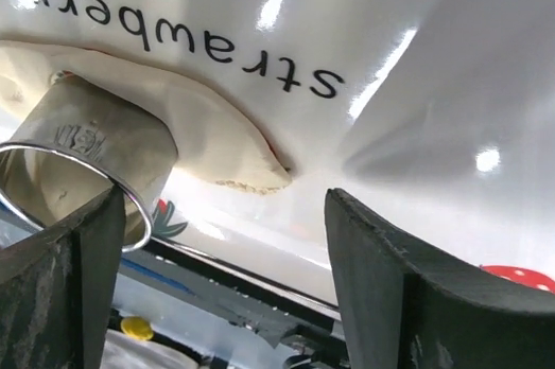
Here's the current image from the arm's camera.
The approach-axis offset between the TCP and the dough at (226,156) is 2 cm.
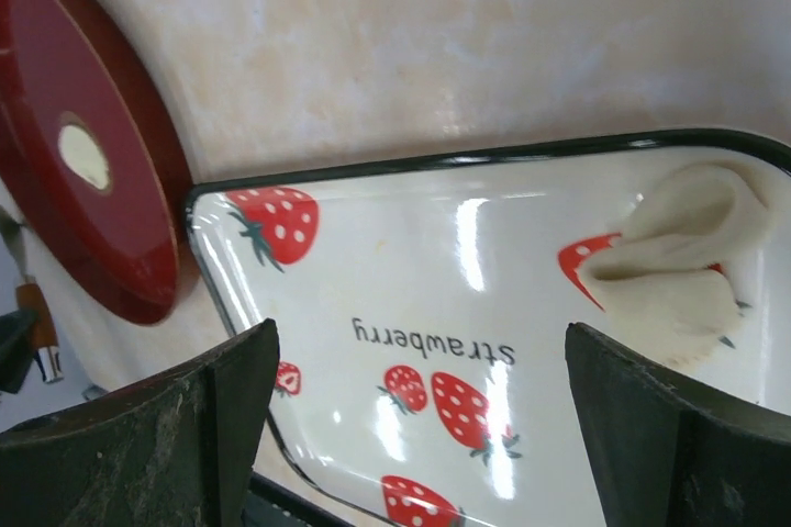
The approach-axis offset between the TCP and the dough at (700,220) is 3 cm.
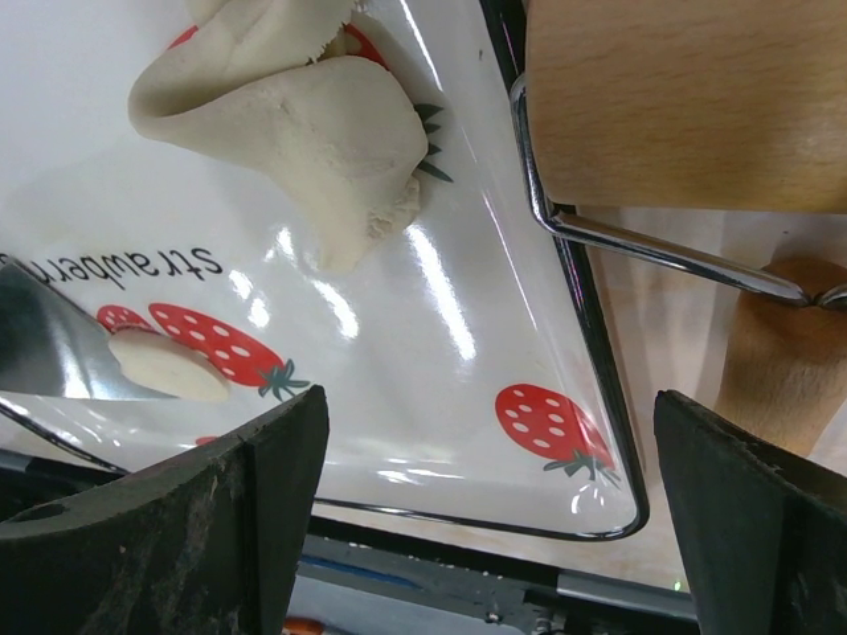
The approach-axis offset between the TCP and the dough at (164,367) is 6 cm.
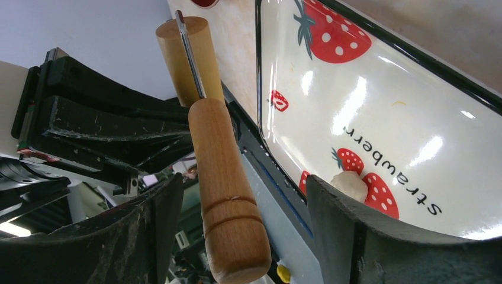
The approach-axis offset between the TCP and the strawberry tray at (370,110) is 7 cm.
